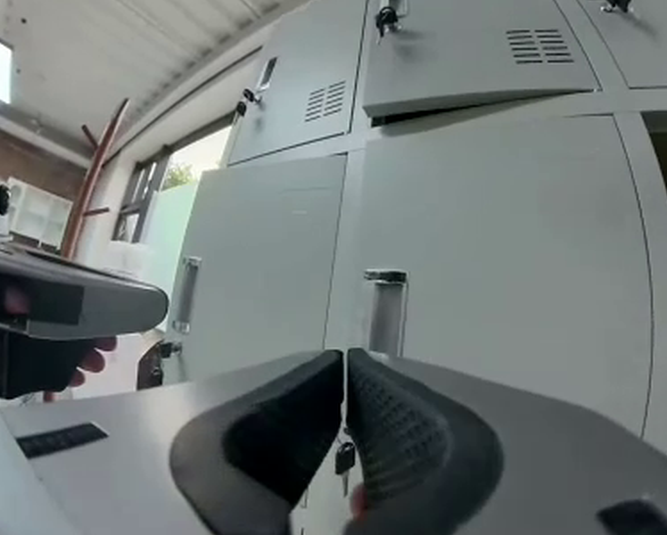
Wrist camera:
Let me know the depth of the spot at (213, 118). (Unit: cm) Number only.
219.4
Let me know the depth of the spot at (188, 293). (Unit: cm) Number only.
37.5
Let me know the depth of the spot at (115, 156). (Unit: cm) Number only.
324.8
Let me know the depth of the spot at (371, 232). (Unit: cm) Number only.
26.8
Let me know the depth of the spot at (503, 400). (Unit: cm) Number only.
6.5
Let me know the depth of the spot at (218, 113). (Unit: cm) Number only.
210.4
